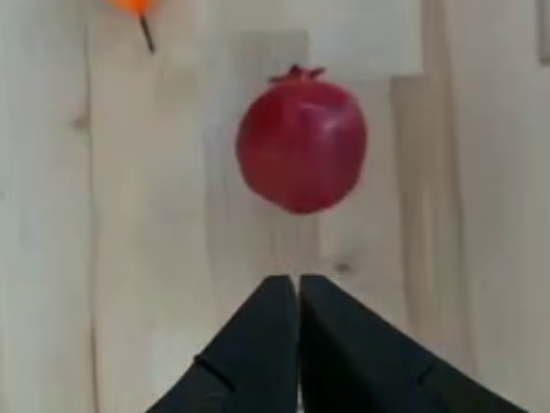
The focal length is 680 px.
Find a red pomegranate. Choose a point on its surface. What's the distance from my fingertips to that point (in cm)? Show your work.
Where the fingertips would meet: at (306, 314), depth ~ 10.9 cm
Red pomegranate: at (301, 147), depth ~ 22.7 cm
Forward = object depth - fingertip depth = 22.7 - 10.9 = 11.8 cm
Right of the fingertips ~ 1.0 cm
Down from the fingertips ~ -3.6 cm
Straight-line distance = sqrt(forward**2 + right**2 + down**2) = sqrt(11.8**2 + 1.0**2 + (-3.6)**2) = 12.4 cm
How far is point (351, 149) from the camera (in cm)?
23.3
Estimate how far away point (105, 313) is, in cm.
27.6
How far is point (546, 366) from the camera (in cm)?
26.3
